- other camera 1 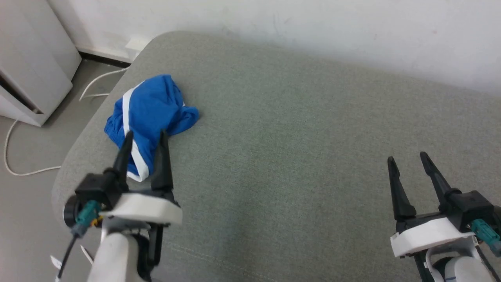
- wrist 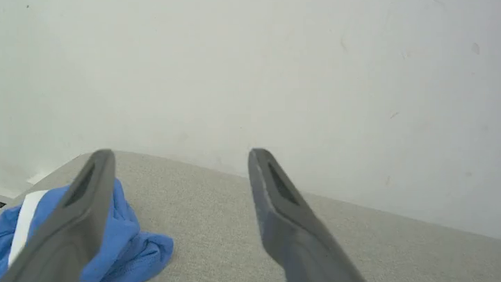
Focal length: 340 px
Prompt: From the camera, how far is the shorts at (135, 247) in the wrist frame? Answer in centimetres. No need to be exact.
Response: About 33 cm.

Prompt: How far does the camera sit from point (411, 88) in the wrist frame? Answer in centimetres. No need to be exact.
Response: About 62 cm.

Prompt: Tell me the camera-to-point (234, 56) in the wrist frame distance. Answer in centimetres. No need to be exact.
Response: About 64 cm.

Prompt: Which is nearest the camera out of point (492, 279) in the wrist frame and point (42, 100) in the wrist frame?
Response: Point (492, 279) in the wrist frame.

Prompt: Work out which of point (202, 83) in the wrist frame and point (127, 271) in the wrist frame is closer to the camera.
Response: Point (127, 271) in the wrist frame.

